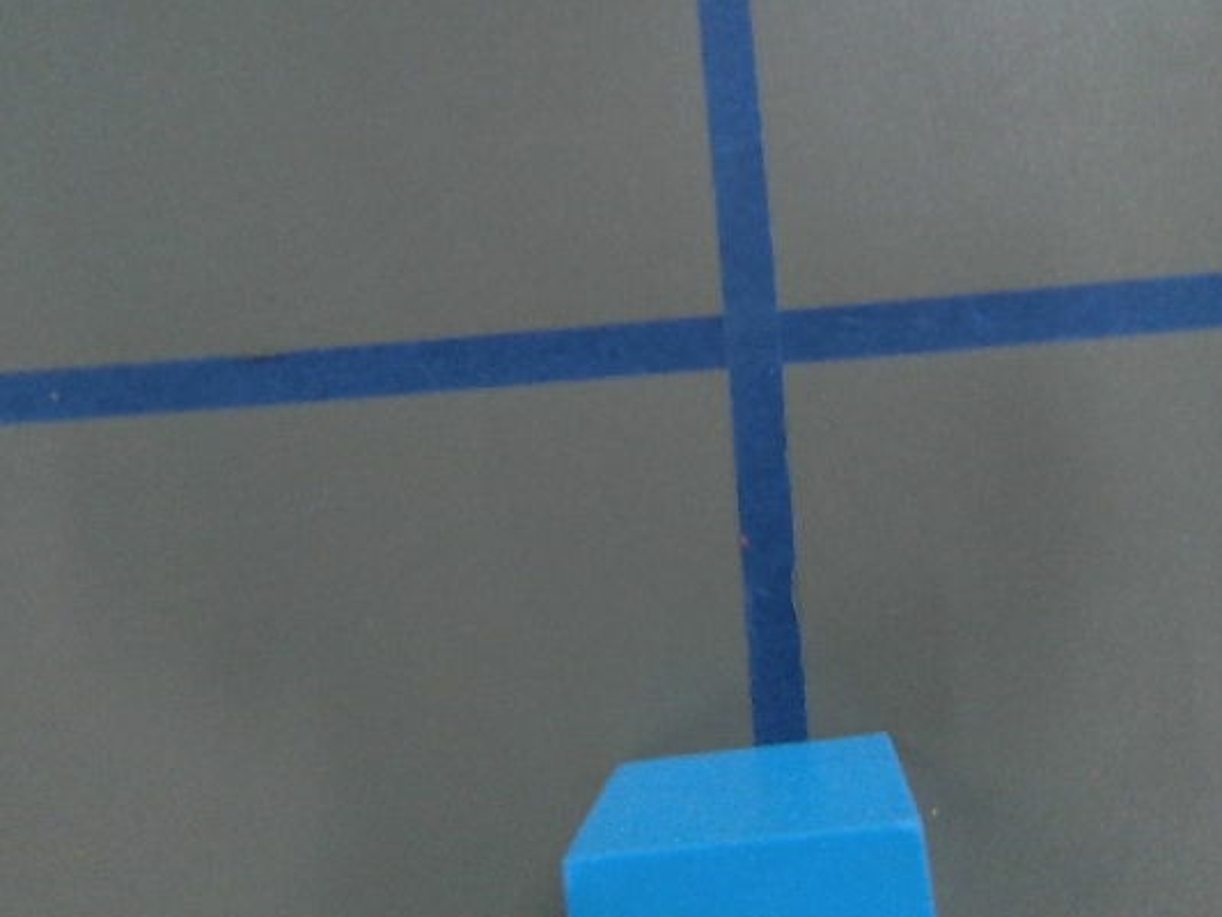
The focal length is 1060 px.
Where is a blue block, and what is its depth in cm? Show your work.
Pixel: (771, 847)
Endpoints: (574, 843), (925, 843)
Apparent span = 925 − 574 = 351 px
Real span ≈ 4.8 cm
Depth = focal length × real span ÷ apparent span = 1060 × 4.8 ÷ 351 = 14.5 cm
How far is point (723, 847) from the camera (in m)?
0.14
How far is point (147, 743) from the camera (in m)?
0.20
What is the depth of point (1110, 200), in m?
0.20
